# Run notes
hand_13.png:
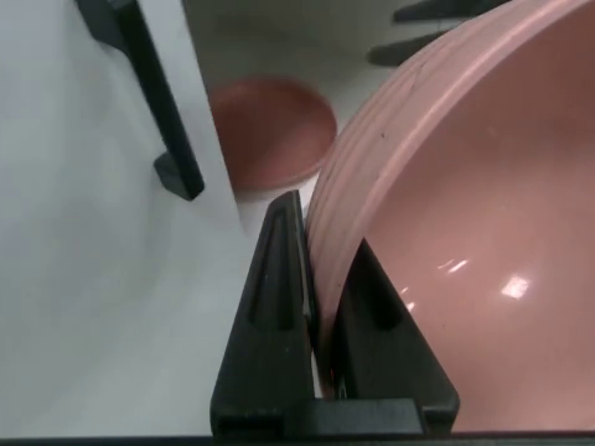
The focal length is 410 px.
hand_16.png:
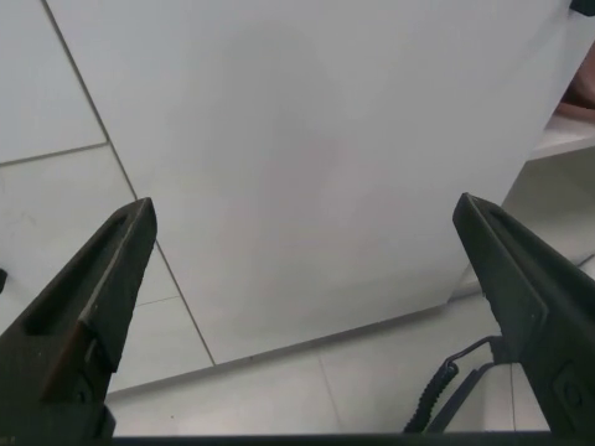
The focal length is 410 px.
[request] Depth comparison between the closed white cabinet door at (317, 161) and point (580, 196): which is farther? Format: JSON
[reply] {"result": "point (580, 196)"}
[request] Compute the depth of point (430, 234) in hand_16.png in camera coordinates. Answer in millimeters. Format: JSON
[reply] {"result_mm": 507}
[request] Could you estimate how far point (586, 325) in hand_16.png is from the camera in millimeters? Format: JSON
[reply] {"result_mm": 79}
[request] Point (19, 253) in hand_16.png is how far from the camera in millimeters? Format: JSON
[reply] {"result_mm": 326}
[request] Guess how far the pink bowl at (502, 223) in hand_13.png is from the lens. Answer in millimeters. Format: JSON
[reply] {"result_mm": 158}
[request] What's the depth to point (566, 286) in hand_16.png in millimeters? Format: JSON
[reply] {"result_mm": 90}
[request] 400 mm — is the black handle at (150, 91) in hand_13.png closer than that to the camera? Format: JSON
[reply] {"result": true}
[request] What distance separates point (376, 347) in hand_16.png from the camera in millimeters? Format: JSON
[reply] {"result_mm": 749}
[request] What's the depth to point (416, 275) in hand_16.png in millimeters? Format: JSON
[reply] {"result_mm": 586}
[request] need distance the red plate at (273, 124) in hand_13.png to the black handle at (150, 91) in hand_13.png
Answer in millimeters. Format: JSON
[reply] {"result_mm": 319}
